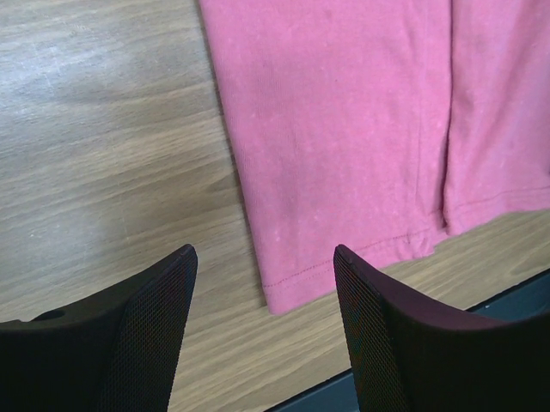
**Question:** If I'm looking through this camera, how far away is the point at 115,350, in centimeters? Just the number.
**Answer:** 7.6

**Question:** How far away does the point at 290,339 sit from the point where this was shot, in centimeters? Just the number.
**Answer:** 24.1

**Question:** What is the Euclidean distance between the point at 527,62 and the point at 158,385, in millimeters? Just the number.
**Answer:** 302

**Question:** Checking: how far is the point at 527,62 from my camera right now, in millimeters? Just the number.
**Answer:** 239

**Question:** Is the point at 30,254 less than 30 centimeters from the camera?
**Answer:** Yep.

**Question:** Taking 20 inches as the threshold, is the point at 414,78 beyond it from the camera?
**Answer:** Nope.

